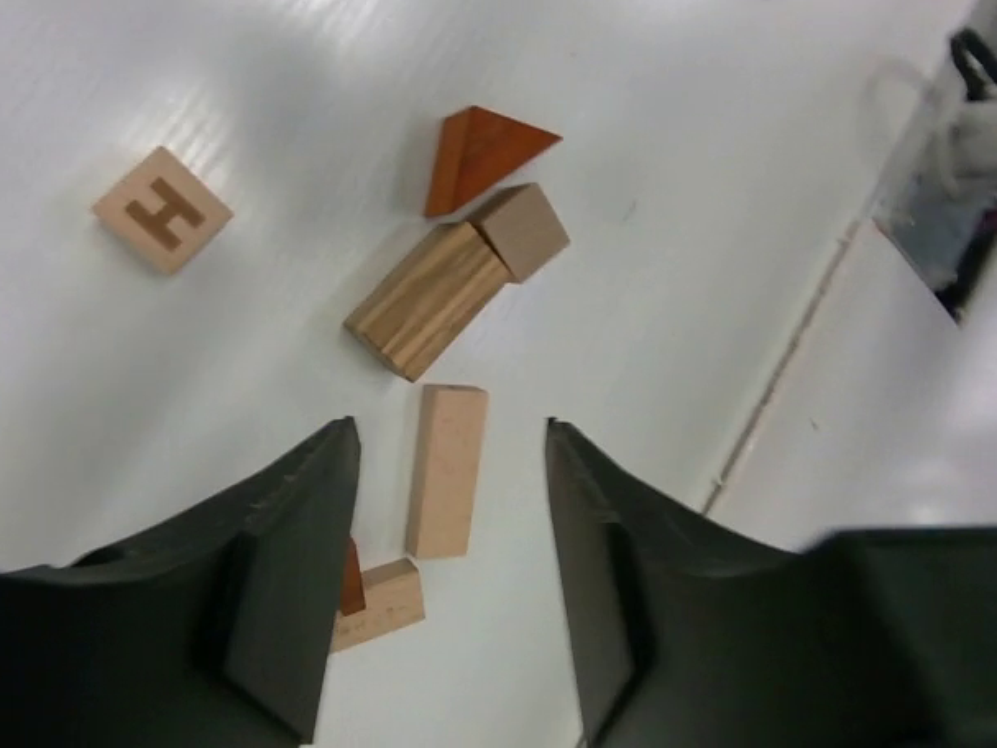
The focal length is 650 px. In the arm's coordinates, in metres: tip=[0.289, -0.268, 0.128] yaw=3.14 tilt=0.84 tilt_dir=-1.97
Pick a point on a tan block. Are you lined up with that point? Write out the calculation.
Tan block: at (160, 209)
Spot straight below the gripper: (338, 369)
Error right in the image ≈ -0.061 m
Error up in the image ≈ 0.059 m
Image right, in the arm's axes = (cos(yaw), sin(yaw)) = (cos(3.14), sin(3.14)) = (-1.000, 0.002)
Image up, in the arm's axes = (-sin(yaw), cos(yaw)) = (-0.002, -1.000)
Move = error right · image right + error up · image up = -0.061 · (-1.000, 0.002) + 0.059 · (-0.002, -1.000) = (0.061, -0.059) m
Goal = tip + move = (0.289, -0.268) + (0.061, -0.059) = (0.350, -0.327) m
Distance to move = √(0.061² + (-0.059)²) = 0.085 m
Lined up (within 0.02 m)? 0.085 ≥ 0.02, so no
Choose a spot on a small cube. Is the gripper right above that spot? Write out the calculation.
Small cube: at (516, 222)
Spot straight below the gripper: (338, 369)
Error right in the image ≈ 0.066 m
Error up in the image ≈ 0.058 m
Image right, in the arm's axes = (cos(yaw), sin(yaw)) = (cos(3.14), sin(3.14)) = (-1.000, 0.002)
Image up, in the arm's axes = (-sin(yaw), cos(yaw)) = (-0.002, -1.000)
Move = error right · image right + error up · image up = 0.066 · (-1.000, 0.002) + 0.058 · (-0.002, -1.000) = (-0.066, -0.058) m
Goal = tip + move = (0.289, -0.268) + (-0.066, -0.058) = (0.223, -0.326) m
Distance to move = √((-0.066)² + (-0.058)²) = 0.088 m
Lined up (within 0.02 m)? 0.088 ≥ 0.02, so no
